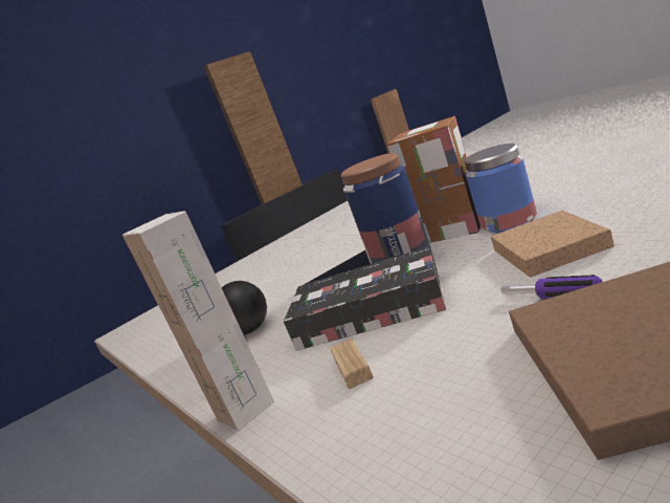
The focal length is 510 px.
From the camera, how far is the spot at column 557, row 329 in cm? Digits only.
40.6

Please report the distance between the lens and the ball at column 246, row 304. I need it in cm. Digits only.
65.2

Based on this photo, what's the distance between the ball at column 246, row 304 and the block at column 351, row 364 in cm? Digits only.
21.3

